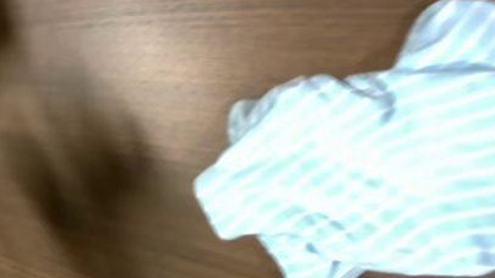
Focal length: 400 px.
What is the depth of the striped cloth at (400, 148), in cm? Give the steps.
Real size ≈ 12.2 cm
Endpoints: (363, 74), (464, 275)
Size in the image = √((464 − 363)² + (275 − 74)²) = 225 px
Depth = focal length × real size / size in the image = 400 × 12.2 / 225 = 21.7 cm
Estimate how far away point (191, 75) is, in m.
0.297
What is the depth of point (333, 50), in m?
0.251
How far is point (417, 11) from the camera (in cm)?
22.9
